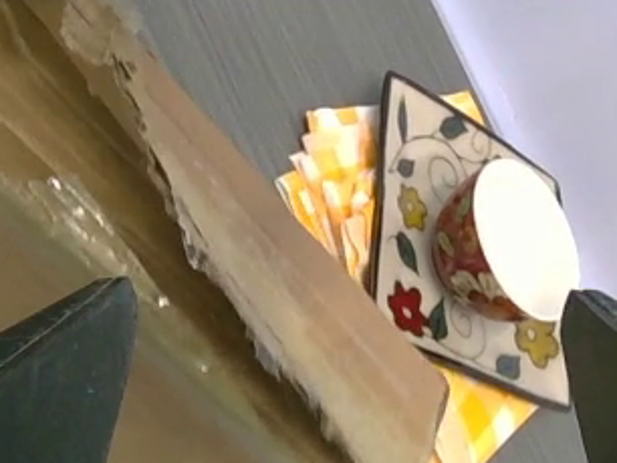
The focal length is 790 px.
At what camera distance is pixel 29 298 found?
0.696ft

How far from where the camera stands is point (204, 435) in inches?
8.44

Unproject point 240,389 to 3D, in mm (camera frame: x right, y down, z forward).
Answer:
(-17, 39, 200)

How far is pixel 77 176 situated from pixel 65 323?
0.250 ft

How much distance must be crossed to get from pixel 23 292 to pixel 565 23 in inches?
22.76

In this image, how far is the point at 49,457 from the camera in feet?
0.373

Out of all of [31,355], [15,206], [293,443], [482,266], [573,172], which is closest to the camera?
[31,355]

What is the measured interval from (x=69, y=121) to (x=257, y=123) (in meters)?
0.324

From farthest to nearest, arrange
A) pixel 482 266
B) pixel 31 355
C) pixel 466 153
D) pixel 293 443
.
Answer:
pixel 466 153, pixel 482 266, pixel 293 443, pixel 31 355

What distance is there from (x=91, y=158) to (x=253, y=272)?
0.048 meters

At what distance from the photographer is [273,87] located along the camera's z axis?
53.3 cm

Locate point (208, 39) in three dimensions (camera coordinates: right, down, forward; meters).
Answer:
(-0.064, -0.124, 0.509)

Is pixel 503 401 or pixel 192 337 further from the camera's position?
pixel 503 401

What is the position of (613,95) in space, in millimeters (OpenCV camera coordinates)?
(262, -117, 657)

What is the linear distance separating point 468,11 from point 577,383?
63.6 cm

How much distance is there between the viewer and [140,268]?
0.191m

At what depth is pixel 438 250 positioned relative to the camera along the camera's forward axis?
1.757ft

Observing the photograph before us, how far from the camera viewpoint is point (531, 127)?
2.344 feet

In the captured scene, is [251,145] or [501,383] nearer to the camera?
[251,145]

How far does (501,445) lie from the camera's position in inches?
22.42

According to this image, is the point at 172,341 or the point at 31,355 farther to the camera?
the point at 172,341

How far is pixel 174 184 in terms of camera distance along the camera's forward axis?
18.9 cm
